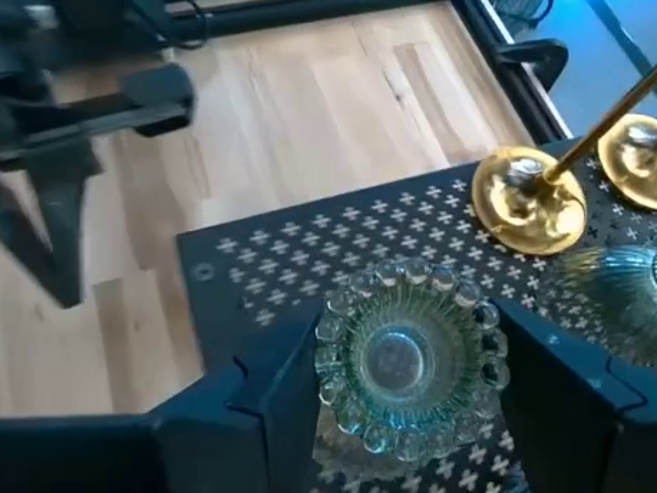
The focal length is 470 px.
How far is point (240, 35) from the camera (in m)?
0.46
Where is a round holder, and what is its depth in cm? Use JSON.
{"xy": [530, 208], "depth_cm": 24.3}
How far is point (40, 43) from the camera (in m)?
0.40
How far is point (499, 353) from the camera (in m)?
0.09
